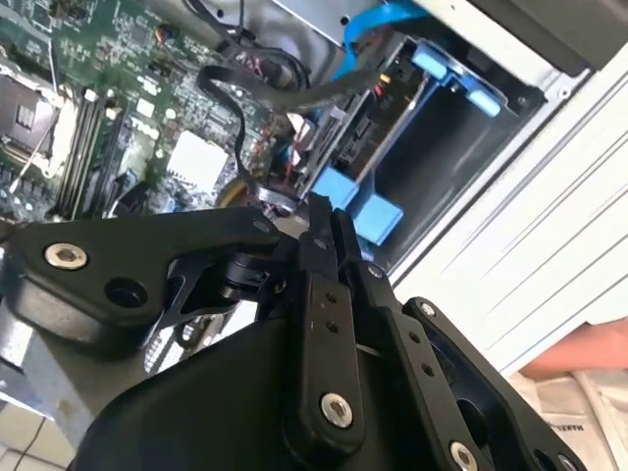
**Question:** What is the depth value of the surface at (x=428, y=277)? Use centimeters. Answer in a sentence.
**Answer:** The estimated depth of the surface at (x=428, y=277) from the camera is 41.9 cm.

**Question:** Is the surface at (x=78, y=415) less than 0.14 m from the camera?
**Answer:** yes

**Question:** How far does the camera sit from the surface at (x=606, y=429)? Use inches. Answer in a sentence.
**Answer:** From the viewpoint of this photo, the surface at (x=606, y=429) is 21.1 in away.

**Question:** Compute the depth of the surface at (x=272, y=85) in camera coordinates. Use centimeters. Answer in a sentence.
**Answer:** The surface at (x=272, y=85) has a depth from the camera of 32.7 cm.

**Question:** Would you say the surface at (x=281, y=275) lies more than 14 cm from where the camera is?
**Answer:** no

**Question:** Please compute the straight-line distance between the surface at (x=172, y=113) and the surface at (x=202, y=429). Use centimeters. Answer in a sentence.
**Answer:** The Euclidean distance from the surface at (x=172, y=113) to the surface at (x=202, y=429) measures 32.6 cm.

